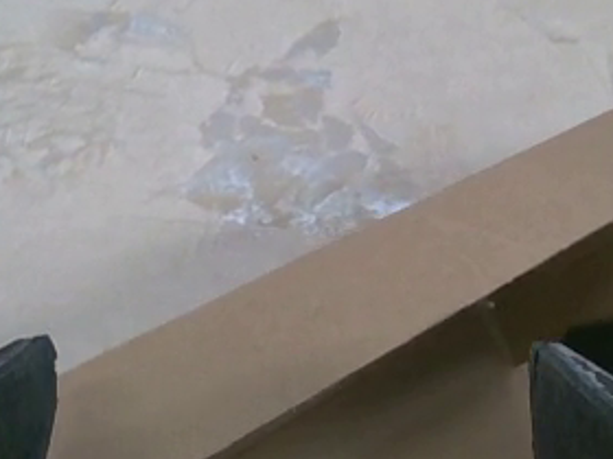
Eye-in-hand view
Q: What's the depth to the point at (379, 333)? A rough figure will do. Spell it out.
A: Eight inches
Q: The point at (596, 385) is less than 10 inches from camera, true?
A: Yes
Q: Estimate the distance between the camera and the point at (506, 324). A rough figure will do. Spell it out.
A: Fourteen inches
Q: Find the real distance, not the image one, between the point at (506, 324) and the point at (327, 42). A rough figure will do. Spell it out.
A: Six inches
